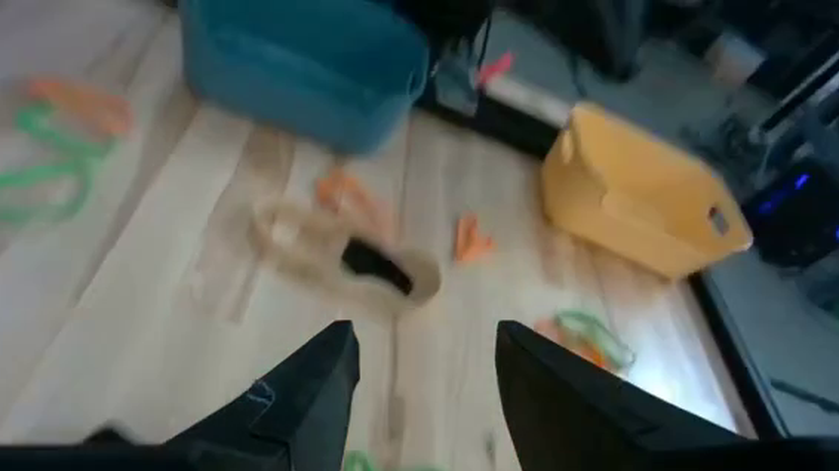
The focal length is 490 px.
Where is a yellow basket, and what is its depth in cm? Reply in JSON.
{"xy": [636, 197], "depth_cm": 58.0}
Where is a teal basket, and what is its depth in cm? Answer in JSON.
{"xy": [310, 65], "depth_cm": 49.5}
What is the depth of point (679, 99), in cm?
395.8
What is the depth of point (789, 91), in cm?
427.3
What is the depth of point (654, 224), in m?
0.56
